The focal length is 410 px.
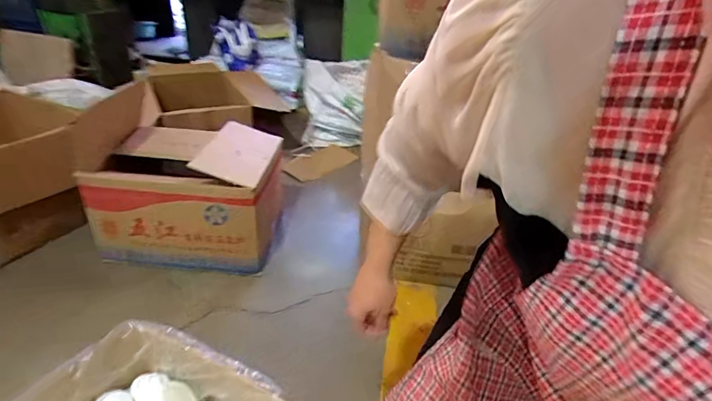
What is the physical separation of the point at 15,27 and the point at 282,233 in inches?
71.71

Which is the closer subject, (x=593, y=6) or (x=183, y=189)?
(x=593, y=6)

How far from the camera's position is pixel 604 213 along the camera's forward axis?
19.8cm

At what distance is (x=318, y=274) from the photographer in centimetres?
149.3

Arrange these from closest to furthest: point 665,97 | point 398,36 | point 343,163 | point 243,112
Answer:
point 665,97 → point 398,36 → point 243,112 → point 343,163

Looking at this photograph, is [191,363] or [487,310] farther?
[191,363]

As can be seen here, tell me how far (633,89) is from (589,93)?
2.0cm

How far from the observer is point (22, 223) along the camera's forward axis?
1.372 metres

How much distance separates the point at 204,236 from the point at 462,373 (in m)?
1.037

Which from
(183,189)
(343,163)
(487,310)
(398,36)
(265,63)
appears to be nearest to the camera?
(487,310)

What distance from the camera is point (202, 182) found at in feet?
4.237

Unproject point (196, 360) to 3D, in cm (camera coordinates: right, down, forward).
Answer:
(-29.7, 29.9, 76.9)

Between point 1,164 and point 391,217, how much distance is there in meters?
1.300

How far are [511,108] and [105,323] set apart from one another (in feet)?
4.863

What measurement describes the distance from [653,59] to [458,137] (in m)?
0.110

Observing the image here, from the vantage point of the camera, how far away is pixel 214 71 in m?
2.131

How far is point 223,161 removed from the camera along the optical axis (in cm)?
132.4

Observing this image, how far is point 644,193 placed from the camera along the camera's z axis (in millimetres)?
179

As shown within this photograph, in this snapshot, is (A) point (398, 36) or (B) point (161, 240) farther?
(B) point (161, 240)

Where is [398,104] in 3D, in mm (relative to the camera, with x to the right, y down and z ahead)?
(43, -96, 414)

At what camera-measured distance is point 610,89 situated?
17.8cm

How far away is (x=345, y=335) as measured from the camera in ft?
4.395

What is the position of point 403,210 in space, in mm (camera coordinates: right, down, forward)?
(58, 12, 498)
